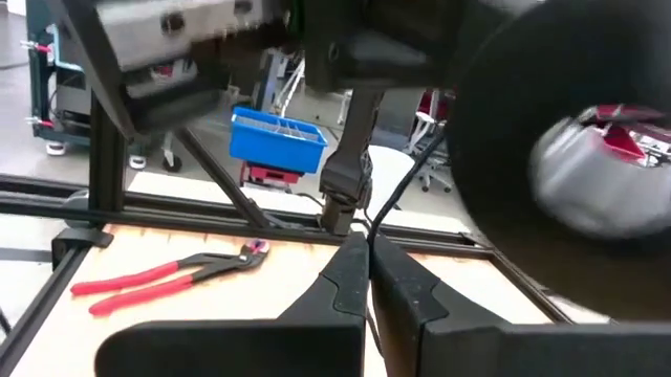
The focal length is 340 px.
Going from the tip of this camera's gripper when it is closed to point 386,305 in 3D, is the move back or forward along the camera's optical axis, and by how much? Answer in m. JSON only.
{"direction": "back", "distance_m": 0.029}

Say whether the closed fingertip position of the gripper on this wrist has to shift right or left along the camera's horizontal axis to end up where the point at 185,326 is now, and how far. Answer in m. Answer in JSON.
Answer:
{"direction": "left", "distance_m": 0.026}

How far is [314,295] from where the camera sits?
66 mm

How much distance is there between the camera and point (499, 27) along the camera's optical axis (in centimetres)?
8.5

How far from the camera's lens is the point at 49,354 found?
0.30 m

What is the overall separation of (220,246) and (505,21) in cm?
49.8

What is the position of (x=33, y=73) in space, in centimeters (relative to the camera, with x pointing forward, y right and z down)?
(182.9, -165.5, -63.5)

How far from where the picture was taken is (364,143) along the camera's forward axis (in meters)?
0.54

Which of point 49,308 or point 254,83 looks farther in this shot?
point 254,83

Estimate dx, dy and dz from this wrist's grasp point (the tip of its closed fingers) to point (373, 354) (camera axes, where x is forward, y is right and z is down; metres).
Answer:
(0.301, 0.034, 0.181)

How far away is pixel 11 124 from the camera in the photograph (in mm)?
2194

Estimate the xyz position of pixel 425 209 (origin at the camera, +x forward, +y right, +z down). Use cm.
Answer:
(308.0, 79.8, 17.8)

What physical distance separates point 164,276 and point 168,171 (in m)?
2.04

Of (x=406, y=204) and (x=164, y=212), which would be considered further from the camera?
(x=406, y=204)

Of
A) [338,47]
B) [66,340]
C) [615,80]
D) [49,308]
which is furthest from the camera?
[49,308]

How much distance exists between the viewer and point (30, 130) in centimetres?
219.7

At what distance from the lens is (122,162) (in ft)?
1.50

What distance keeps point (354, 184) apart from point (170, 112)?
467 millimetres

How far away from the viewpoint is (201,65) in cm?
9.7

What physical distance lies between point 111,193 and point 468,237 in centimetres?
68.9

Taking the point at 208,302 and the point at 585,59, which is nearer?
the point at 585,59

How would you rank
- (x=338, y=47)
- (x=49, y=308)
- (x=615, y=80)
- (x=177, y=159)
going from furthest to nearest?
(x=177, y=159) > (x=49, y=308) > (x=338, y=47) > (x=615, y=80)

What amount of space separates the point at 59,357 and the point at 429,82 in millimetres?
387

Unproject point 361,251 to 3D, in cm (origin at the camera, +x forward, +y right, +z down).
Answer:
(9.0, 0.6, 1.6)

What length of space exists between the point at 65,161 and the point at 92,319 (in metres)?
2.15

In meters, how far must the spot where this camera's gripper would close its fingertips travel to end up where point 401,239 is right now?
0.58

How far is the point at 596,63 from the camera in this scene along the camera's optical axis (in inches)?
3.08
